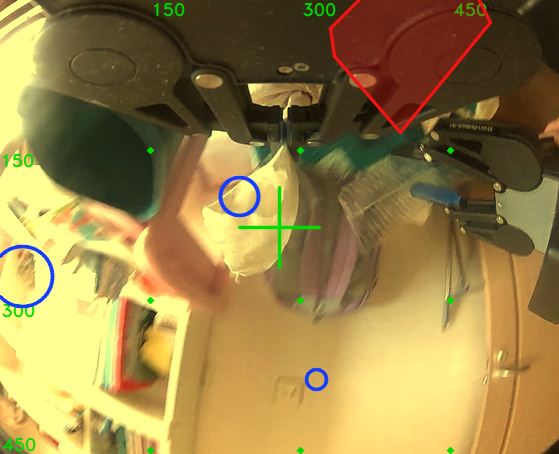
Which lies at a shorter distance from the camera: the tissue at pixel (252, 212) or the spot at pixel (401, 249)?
The tissue at pixel (252, 212)
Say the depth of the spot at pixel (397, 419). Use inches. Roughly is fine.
Approximately 24 in
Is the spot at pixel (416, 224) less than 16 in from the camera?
No
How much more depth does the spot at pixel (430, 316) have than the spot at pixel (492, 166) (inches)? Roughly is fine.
Approximately 24 in
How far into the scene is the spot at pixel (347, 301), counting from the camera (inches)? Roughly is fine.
Approximately 29 in
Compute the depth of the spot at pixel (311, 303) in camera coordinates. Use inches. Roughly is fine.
Approximately 29 in
